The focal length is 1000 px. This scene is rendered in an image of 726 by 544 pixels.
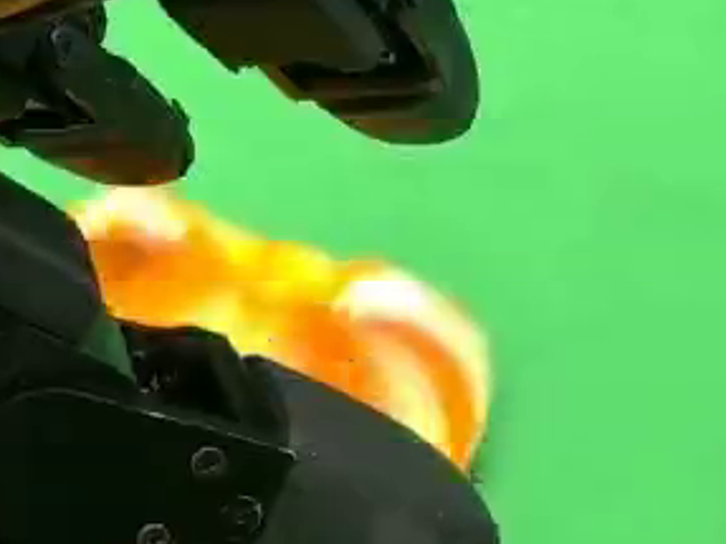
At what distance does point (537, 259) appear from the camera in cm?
27.0

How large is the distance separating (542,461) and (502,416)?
0.047 feet

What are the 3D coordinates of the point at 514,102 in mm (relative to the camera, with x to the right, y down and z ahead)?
(50, -57, 334)

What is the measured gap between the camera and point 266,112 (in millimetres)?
316

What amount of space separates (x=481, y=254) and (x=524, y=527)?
86 millimetres

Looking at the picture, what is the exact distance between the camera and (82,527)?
0.309 ft

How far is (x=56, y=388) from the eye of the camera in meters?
0.088

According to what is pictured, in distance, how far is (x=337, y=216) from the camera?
27.7 centimetres

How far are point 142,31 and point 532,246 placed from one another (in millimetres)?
167

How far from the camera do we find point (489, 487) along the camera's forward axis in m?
0.211

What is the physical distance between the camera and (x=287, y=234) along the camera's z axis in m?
0.268

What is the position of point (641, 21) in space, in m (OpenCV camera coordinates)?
(0.106, -0.097, 0.387)

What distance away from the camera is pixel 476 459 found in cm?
21.6

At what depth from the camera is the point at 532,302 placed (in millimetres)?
256

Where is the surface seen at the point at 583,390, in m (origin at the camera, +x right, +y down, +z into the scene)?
(0.049, 0.027, 0.234)
